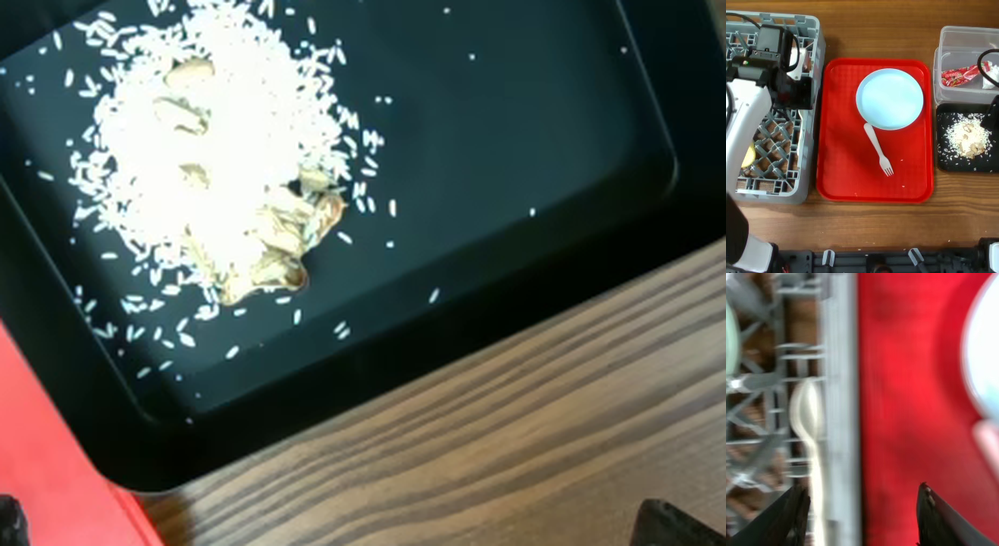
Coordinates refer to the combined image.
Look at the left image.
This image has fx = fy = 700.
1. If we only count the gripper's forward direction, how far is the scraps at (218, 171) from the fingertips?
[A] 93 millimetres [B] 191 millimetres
B
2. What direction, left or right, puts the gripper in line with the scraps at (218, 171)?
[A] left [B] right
A
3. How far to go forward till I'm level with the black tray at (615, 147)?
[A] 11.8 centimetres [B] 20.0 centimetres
B
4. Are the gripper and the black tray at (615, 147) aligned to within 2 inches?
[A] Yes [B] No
B
